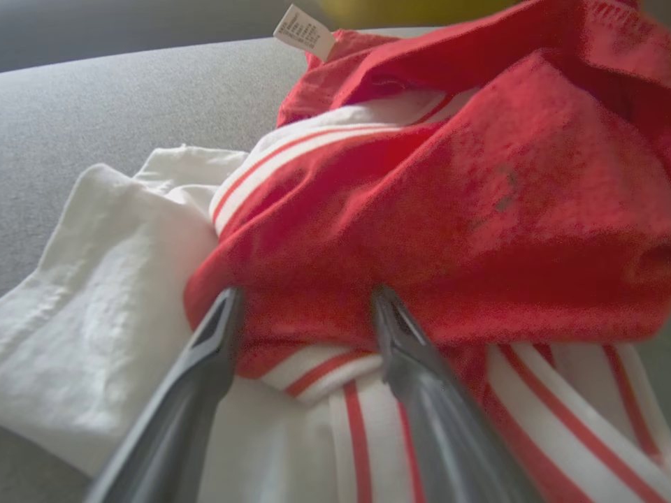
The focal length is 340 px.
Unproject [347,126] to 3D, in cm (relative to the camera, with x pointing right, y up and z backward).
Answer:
(0.4, 5.0, -13.7)

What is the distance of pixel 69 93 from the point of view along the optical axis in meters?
0.208

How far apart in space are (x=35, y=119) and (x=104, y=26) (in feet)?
0.990

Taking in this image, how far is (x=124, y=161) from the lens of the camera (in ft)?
0.561

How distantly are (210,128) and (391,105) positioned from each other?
0.114m

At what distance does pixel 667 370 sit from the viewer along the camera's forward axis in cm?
15.2

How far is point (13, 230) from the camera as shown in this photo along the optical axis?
0.134 metres

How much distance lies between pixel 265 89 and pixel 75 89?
5.10 inches

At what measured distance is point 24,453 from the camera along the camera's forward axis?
0.296 feet

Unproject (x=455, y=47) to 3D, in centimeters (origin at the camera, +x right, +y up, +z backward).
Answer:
(4.5, 7.7, -13.0)

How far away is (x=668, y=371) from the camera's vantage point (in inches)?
5.96

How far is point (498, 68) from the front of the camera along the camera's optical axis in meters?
0.131

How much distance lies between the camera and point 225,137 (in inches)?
7.68

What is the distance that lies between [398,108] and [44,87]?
239mm

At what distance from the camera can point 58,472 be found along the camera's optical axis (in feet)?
0.293

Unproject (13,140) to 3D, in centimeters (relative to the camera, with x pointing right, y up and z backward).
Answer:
(-18.2, 6.3, -17.2)
